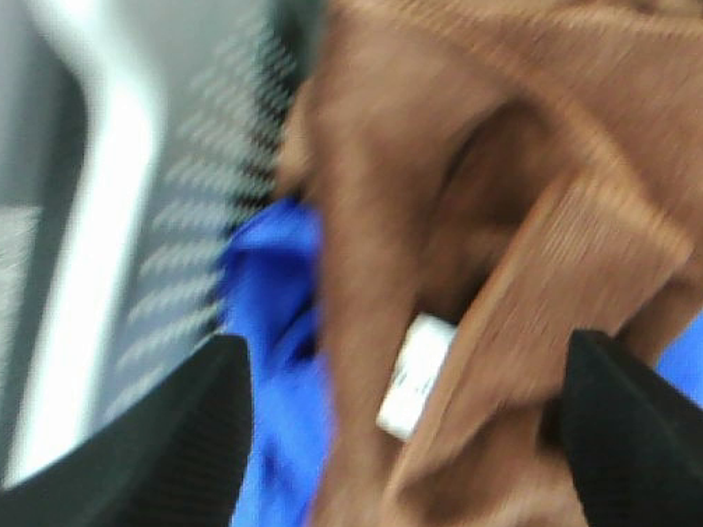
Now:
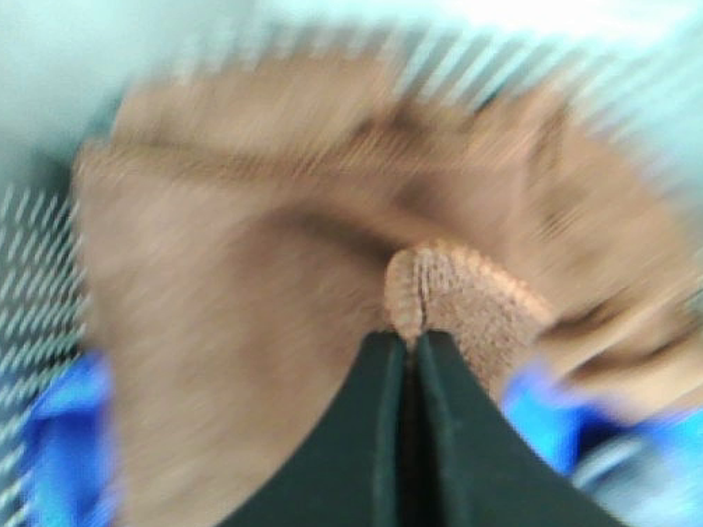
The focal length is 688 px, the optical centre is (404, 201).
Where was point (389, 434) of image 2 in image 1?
on the gripper
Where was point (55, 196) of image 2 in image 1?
[279, 6]
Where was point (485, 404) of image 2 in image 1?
on the gripper
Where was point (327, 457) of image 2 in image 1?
on the gripper
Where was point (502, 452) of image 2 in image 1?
on the gripper
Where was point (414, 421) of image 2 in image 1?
on the gripper
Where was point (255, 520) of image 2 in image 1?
on the gripper
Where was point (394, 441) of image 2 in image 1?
on the gripper
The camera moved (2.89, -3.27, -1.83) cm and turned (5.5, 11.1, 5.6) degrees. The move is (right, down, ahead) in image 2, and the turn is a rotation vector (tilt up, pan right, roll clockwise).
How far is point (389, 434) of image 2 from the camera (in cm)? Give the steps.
Same point in image 1: it moves with the camera, so can't triangulate
Estimated depth ~ 8.6 cm
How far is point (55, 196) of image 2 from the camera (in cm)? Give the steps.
Same point in image 1: (279, 6)
Lens distortion: small
Corrected for the turn = (279, 6) rotated by (-5.5, -11.1, -5.6) degrees = (123, 87)
Shift in y = 87 - 196 = -109 px
Pixels from centre = 87 - 201 = -114 px
Depth = (focal length * move down - pixels from centre * move ahead) / shift = (688 * (-3.27) - (-114) * (-1.83)) / (-109) = (-2249.76 - 208.62) / (-109) = -2458.38 / (-109) = 22.6 cm
